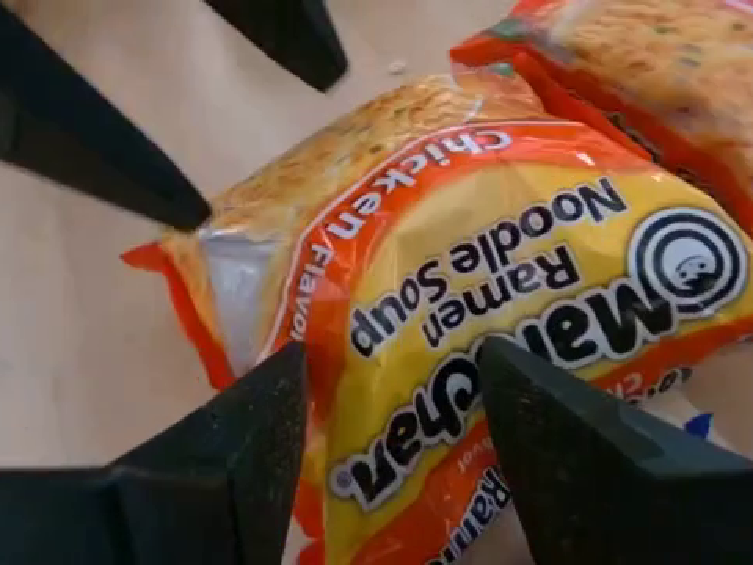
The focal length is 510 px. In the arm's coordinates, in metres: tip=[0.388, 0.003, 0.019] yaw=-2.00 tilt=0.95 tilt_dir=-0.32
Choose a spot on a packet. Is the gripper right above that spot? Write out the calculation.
Packet: at (460, 220)
Spot straight below the gripper: (397, 369)
Offset right in the picture ≈ 0.016 m
Offset up in the picture ≈ 0.023 m
Picture right, in the arm's axes = (cos(yaw), sin(yaw)) = (cos(-2.00), sin(-2.00)) = (-0.416, -0.909)
Picture up, in the arm's axes = (-sin(yaw), cos(yaw)) = (0.909, -0.416)
Move = offset right * picture right + offset up * picture up = 0.016 * (-0.416, -0.909) + 0.023 * (0.909, -0.416) = (0.014, -0.024) m
Goal = tip + move = (0.388, 0.003) + (0.014, -0.024) = (0.402, -0.021) m
Length of the move = sqrt(0.014^2 + (-0.024)^2) = 0.028 m
Lined up (within 0.02 m)? 0.028 >= 0.02, so no
